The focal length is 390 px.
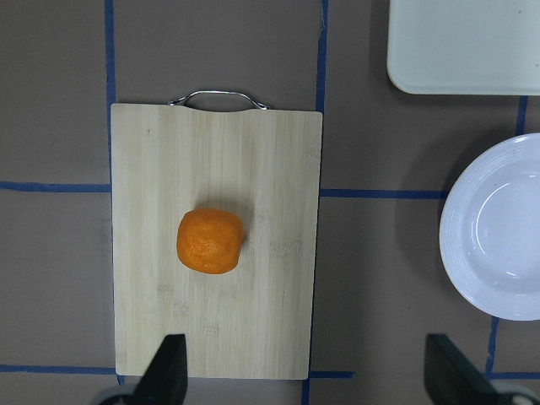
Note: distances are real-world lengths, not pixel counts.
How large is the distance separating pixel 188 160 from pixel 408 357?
1.227 feet

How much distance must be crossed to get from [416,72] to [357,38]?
7.8 cm

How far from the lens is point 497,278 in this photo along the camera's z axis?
1.565ft

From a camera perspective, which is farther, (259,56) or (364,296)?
(364,296)

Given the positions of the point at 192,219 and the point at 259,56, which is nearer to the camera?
the point at 192,219

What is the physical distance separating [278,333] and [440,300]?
0.688 feet

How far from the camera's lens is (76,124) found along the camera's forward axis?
1.498 ft

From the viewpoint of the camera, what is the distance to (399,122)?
1.518 ft

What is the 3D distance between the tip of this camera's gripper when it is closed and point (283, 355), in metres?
0.36

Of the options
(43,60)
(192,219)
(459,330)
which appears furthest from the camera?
(459,330)

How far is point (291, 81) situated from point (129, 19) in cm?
19.5

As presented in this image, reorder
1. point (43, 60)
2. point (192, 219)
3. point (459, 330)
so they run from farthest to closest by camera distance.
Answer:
point (459, 330)
point (43, 60)
point (192, 219)

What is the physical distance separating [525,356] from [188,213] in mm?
472

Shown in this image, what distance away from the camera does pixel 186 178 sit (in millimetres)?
459

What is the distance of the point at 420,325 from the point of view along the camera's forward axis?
0.50m

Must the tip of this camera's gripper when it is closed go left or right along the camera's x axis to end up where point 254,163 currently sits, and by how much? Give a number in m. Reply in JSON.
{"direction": "left", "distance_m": 0.033}

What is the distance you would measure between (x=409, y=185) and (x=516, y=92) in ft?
0.53

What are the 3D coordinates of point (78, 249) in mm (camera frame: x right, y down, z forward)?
(-237, 55, 478)

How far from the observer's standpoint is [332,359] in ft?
1.66

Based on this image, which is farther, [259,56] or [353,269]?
[353,269]

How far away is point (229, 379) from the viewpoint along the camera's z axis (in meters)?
0.51

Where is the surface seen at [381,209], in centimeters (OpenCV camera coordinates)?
(13.4, 0.7, 47.8)

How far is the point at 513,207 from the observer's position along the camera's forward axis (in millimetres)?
475

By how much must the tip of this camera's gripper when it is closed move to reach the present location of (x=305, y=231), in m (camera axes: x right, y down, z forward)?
(0.027, -0.024, 0.311)

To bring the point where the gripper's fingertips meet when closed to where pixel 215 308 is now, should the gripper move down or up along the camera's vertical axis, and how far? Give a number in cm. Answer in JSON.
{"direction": "down", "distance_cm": 7.1}

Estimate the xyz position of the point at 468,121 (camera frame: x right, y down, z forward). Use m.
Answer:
(0.233, -0.098, 0.464)

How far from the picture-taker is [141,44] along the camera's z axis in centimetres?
44.5
